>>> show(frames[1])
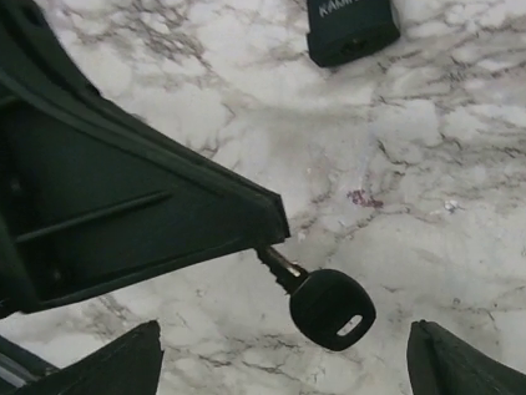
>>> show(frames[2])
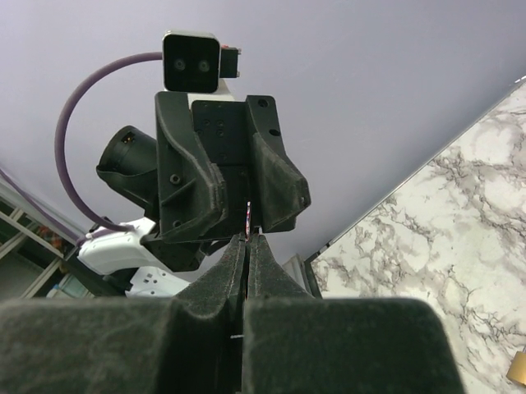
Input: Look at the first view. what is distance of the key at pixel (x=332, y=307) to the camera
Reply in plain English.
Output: I'd say 0.164 m.
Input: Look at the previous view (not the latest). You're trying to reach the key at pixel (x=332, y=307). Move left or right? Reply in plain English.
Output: The answer is right.
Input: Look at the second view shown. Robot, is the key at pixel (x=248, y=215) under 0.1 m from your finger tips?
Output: Yes.
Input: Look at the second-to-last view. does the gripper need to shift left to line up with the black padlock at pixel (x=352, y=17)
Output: No.
